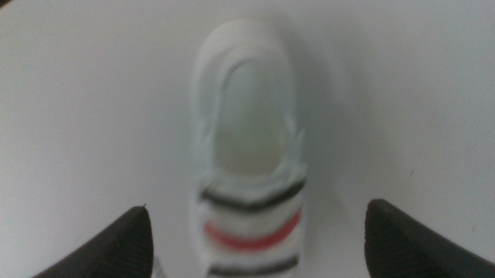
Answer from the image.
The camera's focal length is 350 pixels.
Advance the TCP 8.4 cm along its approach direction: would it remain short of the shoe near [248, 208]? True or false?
false
